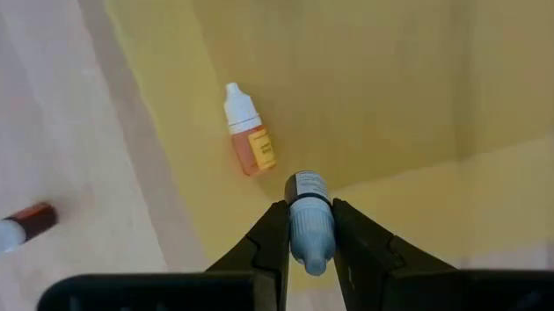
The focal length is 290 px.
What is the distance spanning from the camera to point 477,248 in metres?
0.171

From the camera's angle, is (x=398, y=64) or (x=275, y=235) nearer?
(x=275, y=235)

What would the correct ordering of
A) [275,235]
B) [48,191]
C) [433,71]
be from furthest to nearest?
1. [48,191]
2. [433,71]
3. [275,235]

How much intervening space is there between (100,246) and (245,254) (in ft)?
0.608

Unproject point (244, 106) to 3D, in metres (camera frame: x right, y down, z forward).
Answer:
(-0.017, -0.026, 0.154)

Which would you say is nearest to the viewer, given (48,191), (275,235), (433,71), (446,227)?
(275,235)

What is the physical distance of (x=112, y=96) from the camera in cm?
16.8

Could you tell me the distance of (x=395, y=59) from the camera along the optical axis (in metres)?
0.146

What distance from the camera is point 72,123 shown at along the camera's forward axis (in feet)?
0.576

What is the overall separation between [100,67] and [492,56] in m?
0.211

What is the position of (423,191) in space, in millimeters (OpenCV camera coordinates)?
(86, 21, 165)

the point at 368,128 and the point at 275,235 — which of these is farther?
the point at 368,128

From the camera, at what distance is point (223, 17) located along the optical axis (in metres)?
0.149

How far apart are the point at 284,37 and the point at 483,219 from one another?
156 millimetres

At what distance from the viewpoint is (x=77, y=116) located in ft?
0.570

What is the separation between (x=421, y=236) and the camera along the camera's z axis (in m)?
0.172

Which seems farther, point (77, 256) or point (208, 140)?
point (77, 256)

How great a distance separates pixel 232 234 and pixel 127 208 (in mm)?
73

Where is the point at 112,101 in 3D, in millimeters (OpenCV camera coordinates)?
(-97, -32, 169)

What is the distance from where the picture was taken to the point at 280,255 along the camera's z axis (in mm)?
65

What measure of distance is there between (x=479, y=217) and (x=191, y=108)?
0.597 ft

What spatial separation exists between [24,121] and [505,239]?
0.305 metres

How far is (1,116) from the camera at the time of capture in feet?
0.588
